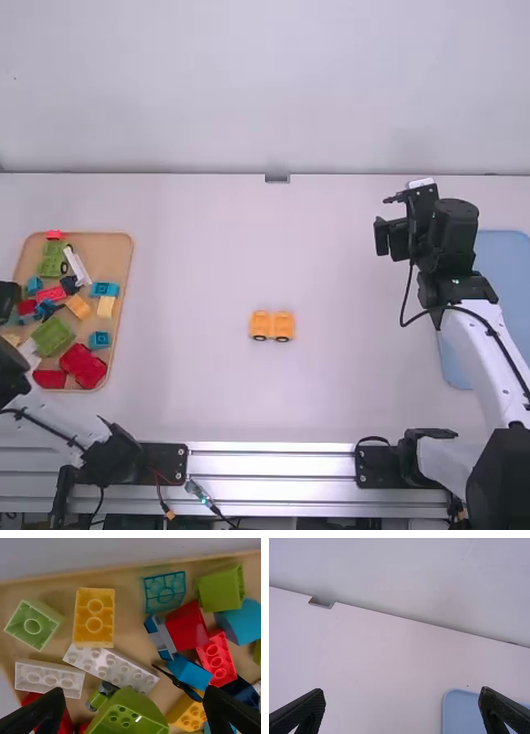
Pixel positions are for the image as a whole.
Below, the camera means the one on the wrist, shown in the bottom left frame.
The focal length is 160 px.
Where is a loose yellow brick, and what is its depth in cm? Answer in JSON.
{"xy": [93, 630], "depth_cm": 12.9}
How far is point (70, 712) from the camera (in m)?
0.191
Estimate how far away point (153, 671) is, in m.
0.179
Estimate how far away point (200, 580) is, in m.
0.137
